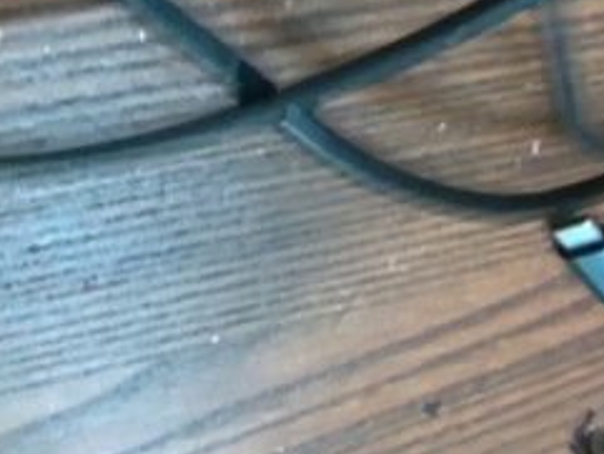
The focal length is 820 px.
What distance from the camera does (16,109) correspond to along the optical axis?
0.113 metres

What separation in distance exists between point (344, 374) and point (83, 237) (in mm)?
70

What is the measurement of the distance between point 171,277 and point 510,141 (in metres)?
0.066

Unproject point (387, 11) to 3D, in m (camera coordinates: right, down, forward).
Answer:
(0.013, -0.033, 0.127)

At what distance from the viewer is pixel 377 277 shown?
16.2 centimetres

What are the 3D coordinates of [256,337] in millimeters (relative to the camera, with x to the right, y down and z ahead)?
(-9, 21, 160)

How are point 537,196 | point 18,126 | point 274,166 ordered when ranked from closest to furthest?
point 18,126, point 274,166, point 537,196

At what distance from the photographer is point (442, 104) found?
142mm

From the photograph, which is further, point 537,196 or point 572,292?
point 572,292

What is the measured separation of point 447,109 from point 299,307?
46 millimetres

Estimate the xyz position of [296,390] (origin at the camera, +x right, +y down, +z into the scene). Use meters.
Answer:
(-0.002, 0.034, 0.174)

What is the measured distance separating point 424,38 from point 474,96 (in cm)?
1.7

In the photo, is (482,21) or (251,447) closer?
(482,21)

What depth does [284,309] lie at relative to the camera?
0.519 ft

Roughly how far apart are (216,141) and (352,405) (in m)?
0.079

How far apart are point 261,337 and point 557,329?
0.073 meters

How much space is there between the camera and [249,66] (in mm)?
123

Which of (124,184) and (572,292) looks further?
(572,292)

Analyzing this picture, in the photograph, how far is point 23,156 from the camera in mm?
118

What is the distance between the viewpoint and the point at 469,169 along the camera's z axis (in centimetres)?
15.4

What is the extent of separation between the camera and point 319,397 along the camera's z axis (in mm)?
178

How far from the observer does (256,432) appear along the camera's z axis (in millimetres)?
178

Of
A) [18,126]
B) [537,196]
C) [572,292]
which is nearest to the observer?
[18,126]
